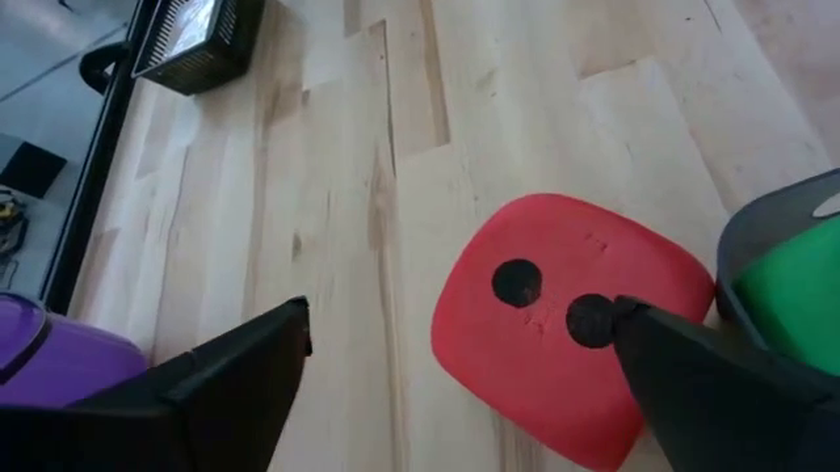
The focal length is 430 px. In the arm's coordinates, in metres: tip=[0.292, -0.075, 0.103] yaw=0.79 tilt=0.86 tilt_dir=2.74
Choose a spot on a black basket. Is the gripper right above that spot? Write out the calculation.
Black basket: pixel (208, 64)
Where the gripper would land: (501, 341)
Gap right in the image ≈ -0.286 m
Gap up in the image ≈ 0.304 m
Image right, in the arm's axes = (cos(yaw), sin(yaw)) = (cos(0.79), sin(0.79)) = (0.704, 0.710)
Image up, in the arm's axes = (-sin(yaw), cos(yaw)) = (-0.710, 0.704)
Move = gap right × image right + gap up × image up = -0.286 × (0.704, 0.710) + 0.304 × (-0.710, 0.704) = (-0.417, 0.011) m
New position = tip + move = (0.292, -0.075) + (-0.417, 0.011) = (-0.125, -0.064) m
Length of the move = √((-0.417)² + 0.011²) = 0.417 m
Lined up (within 0.02 m)? 0.417 ≥ 0.02, so no
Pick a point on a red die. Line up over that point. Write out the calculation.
Red die: pixel (555, 249)
Where the gripper would land: (501, 341)
Gap right in the image ≈ 0.021 m
Gap up in the image ≈ 0.030 m
Image right, in the arm's axes = (cos(yaw), sin(yaw)) = (cos(0.79), sin(0.79)) = (0.704, 0.710)
Image up, in the arm's axes = (-sin(yaw), cos(yaw)) = (-0.710, 0.704)
Move = gap right × image right + gap up × image up = 0.021 × (0.704, 0.710) + 0.030 × (-0.710, 0.704) = (-0.007, 0.036) m
New position = tip + move = (0.292, -0.075) + (-0.007, 0.036) = (0.285, -0.039) m
Length of the move = √((-0.007)² + 0.036²) = 0.037 m
Lined up already (within 0.02 m)? 0.037 ≥ 0.02, so no
